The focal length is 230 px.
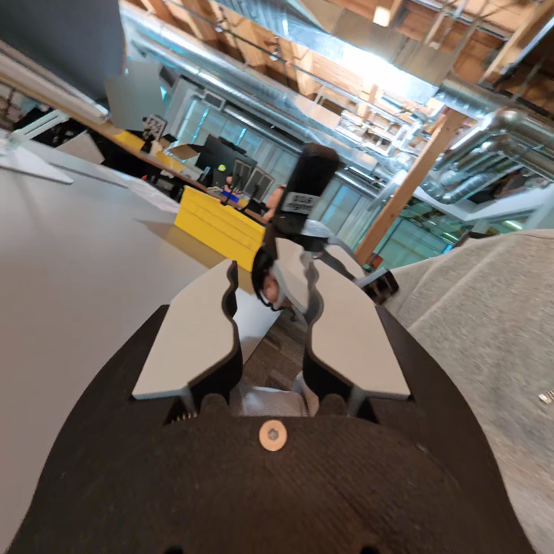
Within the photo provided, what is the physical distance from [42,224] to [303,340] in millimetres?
2195

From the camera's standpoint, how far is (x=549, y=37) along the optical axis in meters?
2.046

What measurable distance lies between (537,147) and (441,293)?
2.756 meters

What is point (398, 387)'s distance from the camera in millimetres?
63

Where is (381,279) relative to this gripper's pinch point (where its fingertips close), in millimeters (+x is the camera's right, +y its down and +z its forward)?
(79, 11, 27)

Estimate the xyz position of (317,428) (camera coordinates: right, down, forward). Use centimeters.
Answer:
(0.9, 3.3, 5.1)

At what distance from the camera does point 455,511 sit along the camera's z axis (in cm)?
4.0

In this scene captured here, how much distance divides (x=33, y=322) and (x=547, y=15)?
324.1cm

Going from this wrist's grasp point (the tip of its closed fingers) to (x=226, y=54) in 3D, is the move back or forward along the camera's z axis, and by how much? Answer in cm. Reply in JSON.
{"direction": "forward", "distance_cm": 465.6}

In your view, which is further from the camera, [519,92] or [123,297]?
[519,92]

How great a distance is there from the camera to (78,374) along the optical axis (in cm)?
15.2

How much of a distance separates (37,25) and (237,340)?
1.821 ft

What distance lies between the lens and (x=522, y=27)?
1969mm

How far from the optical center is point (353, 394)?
2.49 inches

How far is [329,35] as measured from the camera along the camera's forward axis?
88.65 inches

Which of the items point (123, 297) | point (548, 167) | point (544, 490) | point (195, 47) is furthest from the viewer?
point (195, 47)

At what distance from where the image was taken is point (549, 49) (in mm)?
2121

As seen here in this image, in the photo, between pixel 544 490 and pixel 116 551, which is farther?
pixel 544 490

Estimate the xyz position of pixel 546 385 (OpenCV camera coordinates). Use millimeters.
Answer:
(203, 82, 175)

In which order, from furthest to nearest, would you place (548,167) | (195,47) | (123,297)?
(195,47) → (548,167) → (123,297)

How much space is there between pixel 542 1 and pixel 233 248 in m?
3.361

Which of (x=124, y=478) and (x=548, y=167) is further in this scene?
(x=548, y=167)

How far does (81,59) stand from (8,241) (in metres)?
0.371

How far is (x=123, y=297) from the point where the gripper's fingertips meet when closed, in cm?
19.0

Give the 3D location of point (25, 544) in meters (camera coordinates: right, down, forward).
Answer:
(-0.043, 0.046, 0.040)

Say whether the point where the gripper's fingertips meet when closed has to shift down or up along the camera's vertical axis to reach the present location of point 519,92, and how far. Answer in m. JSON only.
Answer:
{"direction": "up", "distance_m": 1.694}

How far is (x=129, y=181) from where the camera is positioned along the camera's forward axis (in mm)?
782
